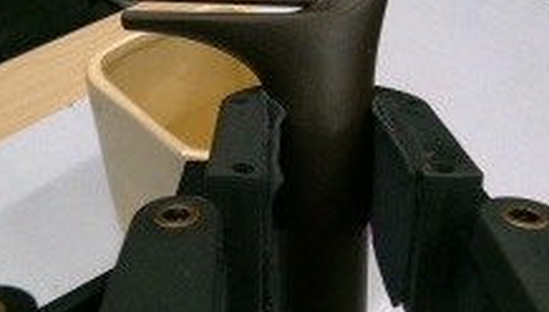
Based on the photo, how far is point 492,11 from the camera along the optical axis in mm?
478

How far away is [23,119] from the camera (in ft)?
1.23

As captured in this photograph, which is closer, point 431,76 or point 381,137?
point 381,137

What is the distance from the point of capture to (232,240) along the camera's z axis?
0.260 feet

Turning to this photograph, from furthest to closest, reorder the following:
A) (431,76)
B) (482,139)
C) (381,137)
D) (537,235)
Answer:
1. (431,76)
2. (482,139)
3. (381,137)
4. (537,235)

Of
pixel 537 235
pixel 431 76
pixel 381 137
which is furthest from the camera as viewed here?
pixel 431 76

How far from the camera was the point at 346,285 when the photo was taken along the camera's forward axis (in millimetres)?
103

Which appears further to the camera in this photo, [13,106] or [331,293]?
[13,106]

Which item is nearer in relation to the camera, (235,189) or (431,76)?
(235,189)

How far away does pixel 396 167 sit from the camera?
87 mm

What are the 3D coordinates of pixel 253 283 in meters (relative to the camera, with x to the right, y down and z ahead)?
(-0.003, 0.019, 0.081)

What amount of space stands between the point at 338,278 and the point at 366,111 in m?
0.03

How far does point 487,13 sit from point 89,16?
1317 millimetres

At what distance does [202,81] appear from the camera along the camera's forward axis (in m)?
0.27

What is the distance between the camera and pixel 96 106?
21.3cm

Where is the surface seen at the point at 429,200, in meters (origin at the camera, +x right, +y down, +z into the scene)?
(0.022, 0.006, 0.078)

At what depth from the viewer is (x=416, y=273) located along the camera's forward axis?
0.268 feet

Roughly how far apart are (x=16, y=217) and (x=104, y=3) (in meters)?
1.44

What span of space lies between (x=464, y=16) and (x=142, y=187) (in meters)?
0.36

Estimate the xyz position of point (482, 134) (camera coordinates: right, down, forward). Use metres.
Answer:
(0.139, -0.014, 0.362)

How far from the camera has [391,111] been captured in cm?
9.9
